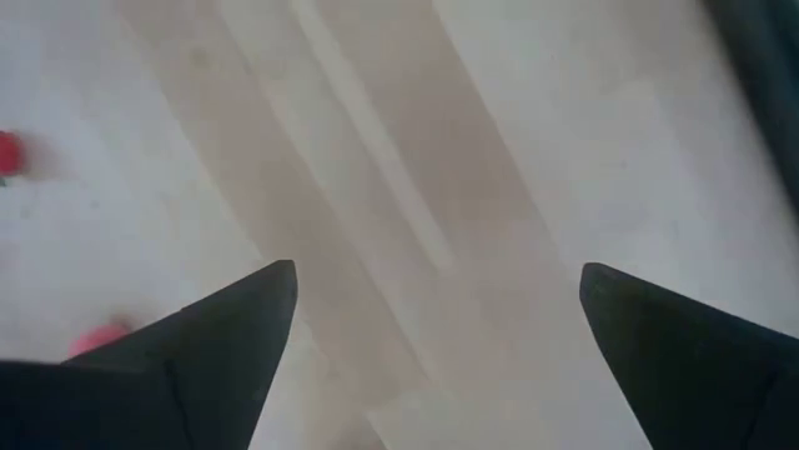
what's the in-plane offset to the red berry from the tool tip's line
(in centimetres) left 22.7 centimetres, up 1.1 centimetres
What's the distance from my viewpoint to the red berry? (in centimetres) approximately 22.4 centimetres
